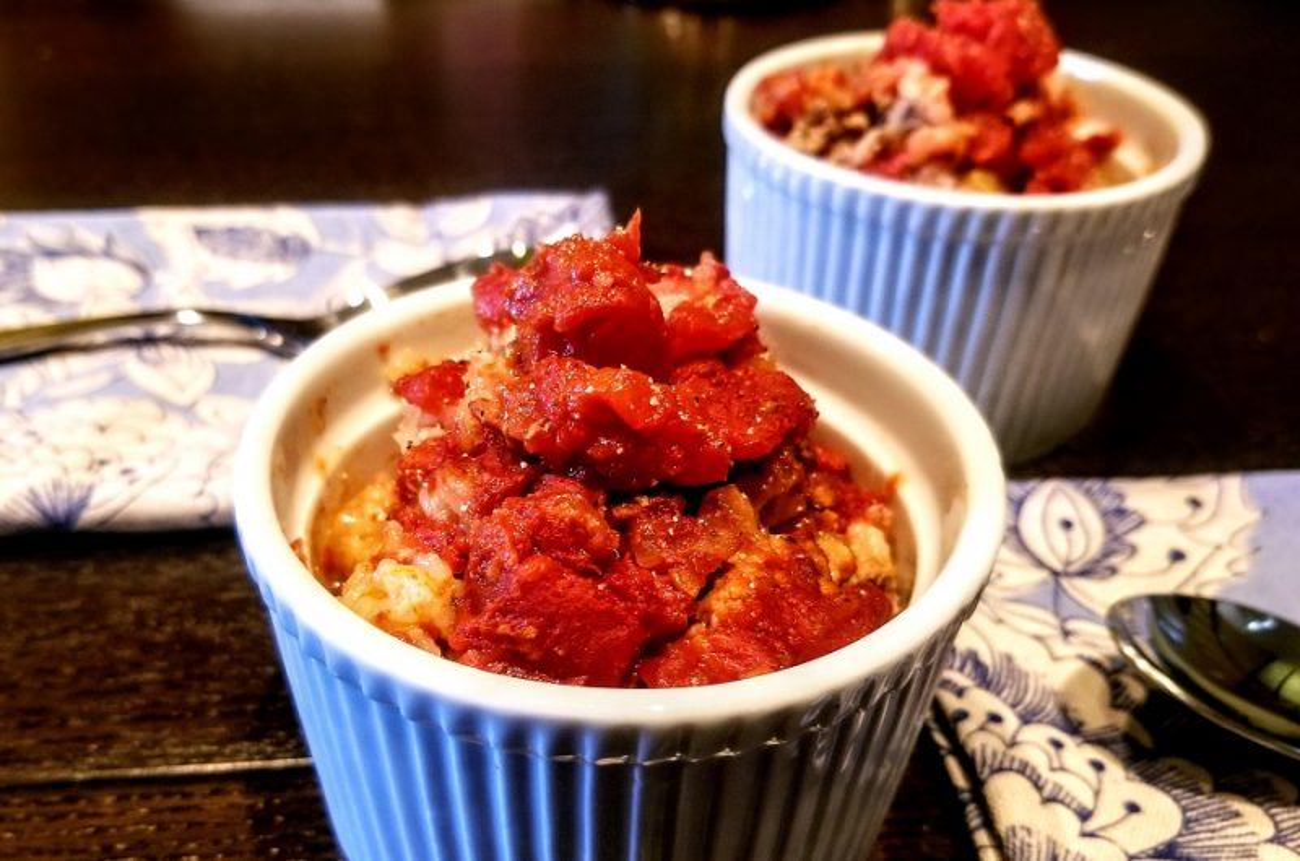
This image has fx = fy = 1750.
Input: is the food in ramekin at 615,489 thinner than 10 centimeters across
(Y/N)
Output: Y
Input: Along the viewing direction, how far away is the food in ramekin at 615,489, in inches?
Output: 8.6 inches
